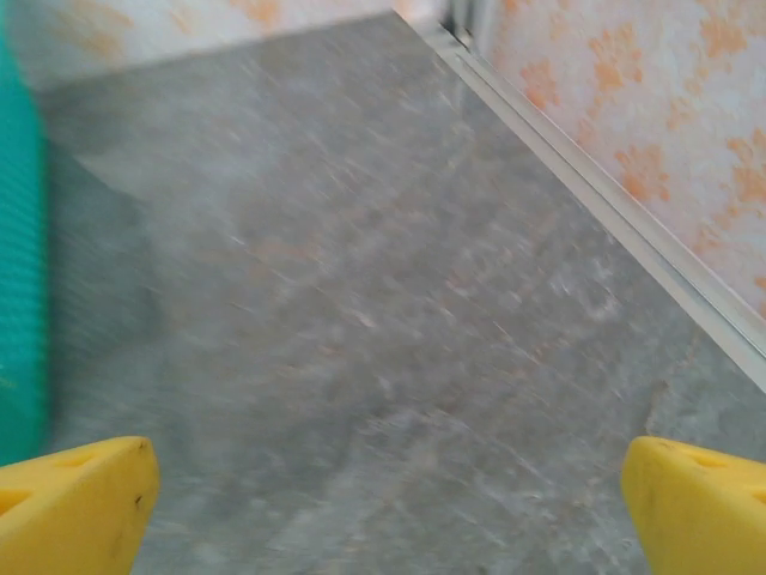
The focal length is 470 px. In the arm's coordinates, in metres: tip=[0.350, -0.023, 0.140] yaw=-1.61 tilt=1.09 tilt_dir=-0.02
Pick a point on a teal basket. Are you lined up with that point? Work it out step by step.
Teal basket: pixel (22, 191)
Going straight down, the gripper lands at: (400, 547)
Error right in the picture ≈ -0.209 m
Error up in the picture ≈ 0.171 m
Picture right, in the arm's axes = (cos(yaw), sin(yaw)) = (cos(-1.61), sin(-1.61)) = (-0.039, -0.999)
Picture up, in the arm's axes = (-sin(yaw), cos(yaw)) = (0.999, -0.039)
Move = error right · picture right + error up · picture up = -0.209 · (-0.039, -0.999) + 0.171 · (0.999, -0.039) = (0.179, 0.202) m
New position = tip + move = (0.350, -0.023) + (0.179, 0.202) = (0.529, 0.179) m
Distance to move = √(0.179² + 0.202²) = 0.270 m
Lined up (within 0.02 m)? 0.270 ≥ 0.02, so no
